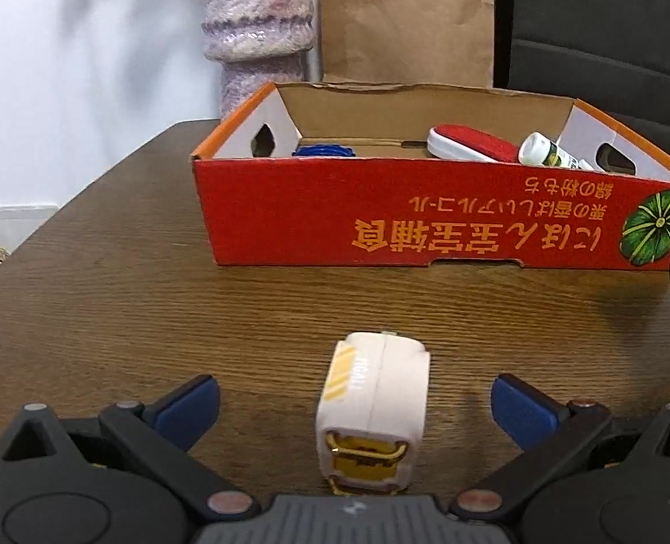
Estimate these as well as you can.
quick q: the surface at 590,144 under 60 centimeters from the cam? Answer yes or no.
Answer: Yes.
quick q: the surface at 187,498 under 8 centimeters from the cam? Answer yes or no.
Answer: Yes.
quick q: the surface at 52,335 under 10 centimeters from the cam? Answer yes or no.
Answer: No.
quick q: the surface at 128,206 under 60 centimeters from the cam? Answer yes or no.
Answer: Yes.
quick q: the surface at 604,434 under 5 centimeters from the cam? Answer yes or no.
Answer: No.
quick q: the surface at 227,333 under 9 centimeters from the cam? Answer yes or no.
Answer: No.
